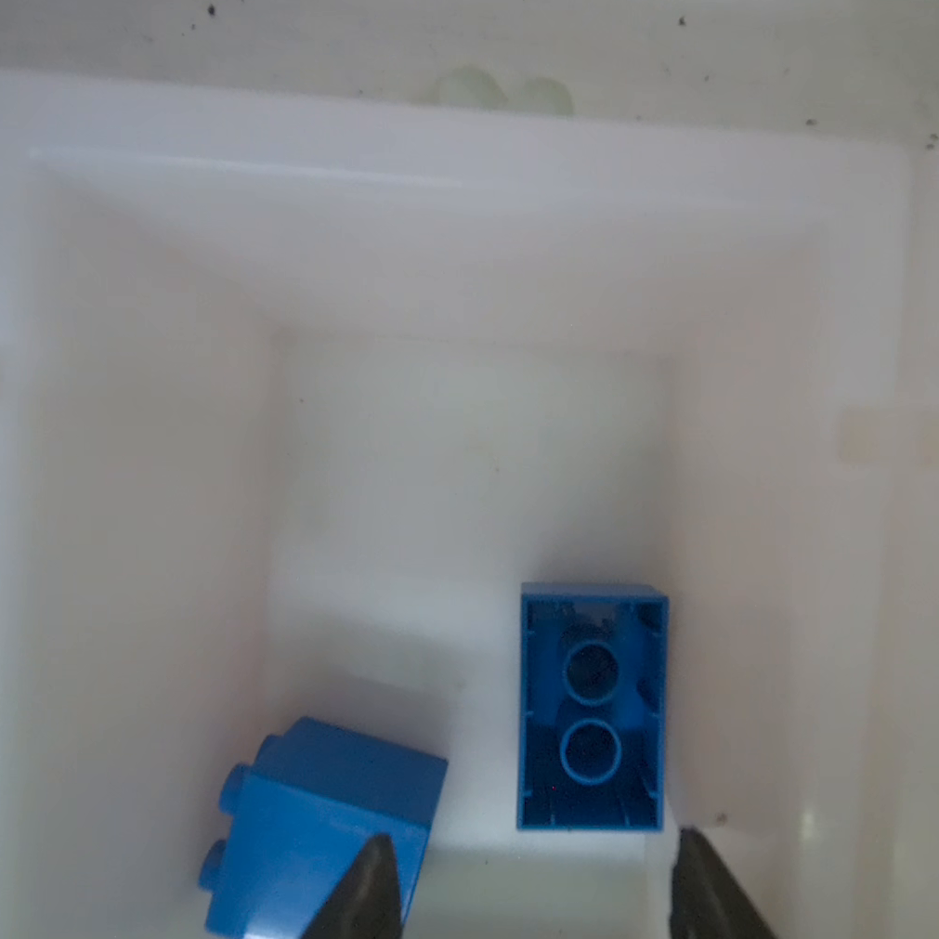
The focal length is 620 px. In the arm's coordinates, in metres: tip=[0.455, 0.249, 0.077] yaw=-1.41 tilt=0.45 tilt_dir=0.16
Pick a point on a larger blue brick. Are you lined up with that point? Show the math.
Larger blue brick: at (593, 627)
Where the gripper would land: (541, 747)
Gap right in the image ≈ 0.011 m
Gap up in the image ≈ 0.025 m
Image right, in the arm's axes = (cos(yaw), sin(yaw)) = (cos(-1.41), sin(-1.41)) = (0.160, -0.987)
Image up, in the arm's axes = (-sin(yaw), cos(yaw)) = (0.987, 0.160)
Move = gap right × image right + gap up × image up = 0.011 × (0.160, -0.987) + 0.025 × (0.987, 0.160) = (0.026, -0.007) m
New position = tip + move = (0.455, 0.249) + (0.026, -0.007) = (0.481, 0.242) m
Distance to move = √(0.026² + (-0.007)²) = 0.027 m
Lined up (within 0.02 m)? 0.027 ≥ 0.02, so no
